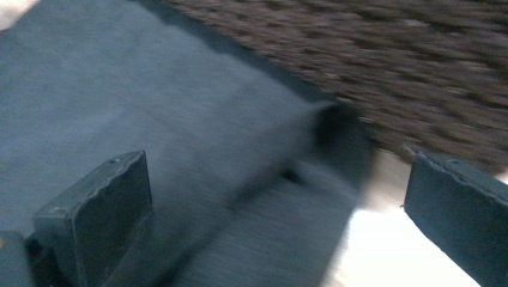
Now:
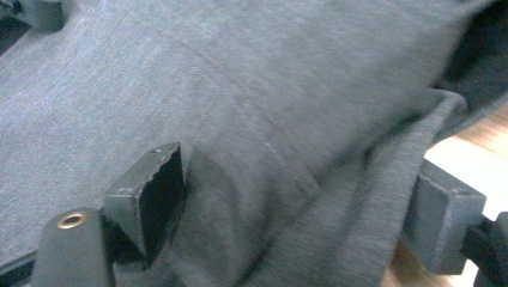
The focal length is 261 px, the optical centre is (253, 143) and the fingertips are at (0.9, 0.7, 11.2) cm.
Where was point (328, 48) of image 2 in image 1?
[241, 116]
